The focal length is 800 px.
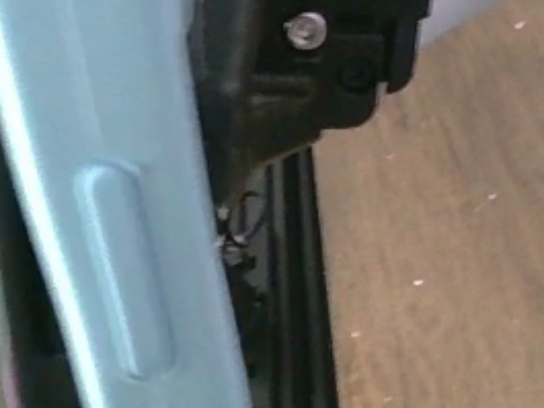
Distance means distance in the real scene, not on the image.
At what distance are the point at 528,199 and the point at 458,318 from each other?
97 millimetres

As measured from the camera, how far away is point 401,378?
497mm

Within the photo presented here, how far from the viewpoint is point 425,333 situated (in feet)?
1.67

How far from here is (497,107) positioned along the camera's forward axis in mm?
616

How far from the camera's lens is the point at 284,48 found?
0.516 ft

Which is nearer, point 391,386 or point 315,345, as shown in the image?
point 391,386

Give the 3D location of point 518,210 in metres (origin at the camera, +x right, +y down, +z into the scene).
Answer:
(0.163, 0.004, 0.532)

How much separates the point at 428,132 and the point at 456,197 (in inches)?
3.56

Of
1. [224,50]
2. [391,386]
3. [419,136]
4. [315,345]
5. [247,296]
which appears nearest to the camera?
[224,50]

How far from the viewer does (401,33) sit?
0.544 ft

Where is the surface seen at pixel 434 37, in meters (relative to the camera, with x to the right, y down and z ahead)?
(0.161, -0.165, 0.797)

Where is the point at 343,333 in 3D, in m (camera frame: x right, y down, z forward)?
(0.049, 0.089, 0.553)

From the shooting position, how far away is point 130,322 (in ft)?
0.20

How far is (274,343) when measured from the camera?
58.5cm

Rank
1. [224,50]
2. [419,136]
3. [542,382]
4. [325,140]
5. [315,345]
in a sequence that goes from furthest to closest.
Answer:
[325,140] → [419,136] → [315,345] → [542,382] → [224,50]

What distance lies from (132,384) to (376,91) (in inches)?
4.50

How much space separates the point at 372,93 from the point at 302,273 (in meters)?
0.46

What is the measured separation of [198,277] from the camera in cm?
6.1

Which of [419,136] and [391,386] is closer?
[391,386]

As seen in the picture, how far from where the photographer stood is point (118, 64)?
5.4 centimetres

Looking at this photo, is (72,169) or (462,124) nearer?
(72,169)

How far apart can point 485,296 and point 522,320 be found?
3.4 cm

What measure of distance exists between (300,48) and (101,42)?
0.11 metres
